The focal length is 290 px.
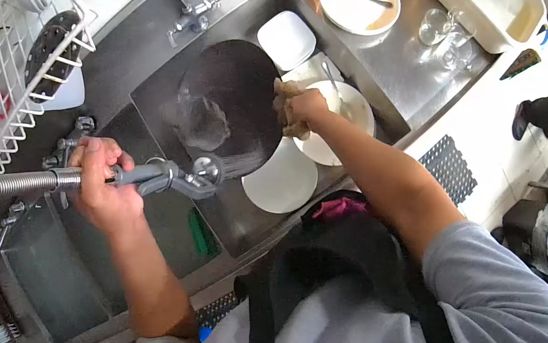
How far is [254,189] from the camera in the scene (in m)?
0.865

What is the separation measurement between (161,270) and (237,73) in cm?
58.0

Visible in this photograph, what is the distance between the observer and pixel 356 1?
689 millimetres

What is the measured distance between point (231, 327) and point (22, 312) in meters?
1.206

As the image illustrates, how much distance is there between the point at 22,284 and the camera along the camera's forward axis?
0.807 m

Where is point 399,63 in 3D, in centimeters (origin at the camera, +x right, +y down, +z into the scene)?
(34.0, -27.9, 68.5)

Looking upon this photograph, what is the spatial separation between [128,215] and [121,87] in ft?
1.892

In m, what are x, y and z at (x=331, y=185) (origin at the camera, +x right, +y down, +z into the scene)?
(0.170, 0.042, 0.850)

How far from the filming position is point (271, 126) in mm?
780

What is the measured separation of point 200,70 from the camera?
860 mm

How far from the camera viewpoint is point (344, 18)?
667 millimetres

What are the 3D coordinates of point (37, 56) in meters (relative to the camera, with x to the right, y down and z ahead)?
(-0.291, -0.139, 0.249)

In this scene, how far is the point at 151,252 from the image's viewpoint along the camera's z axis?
0.344 m

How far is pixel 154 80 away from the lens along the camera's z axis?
0.756 meters

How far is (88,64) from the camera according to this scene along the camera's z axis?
2.110ft
